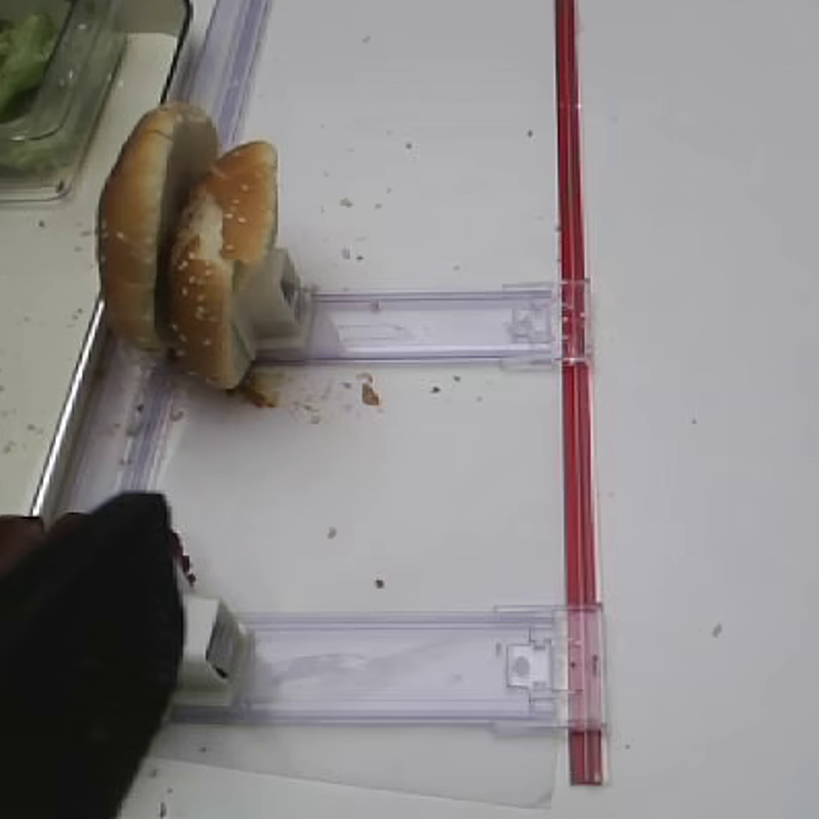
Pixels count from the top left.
Query: How far is the red strip from where the fingertips are?
Result: The gap is 248 millimeters.
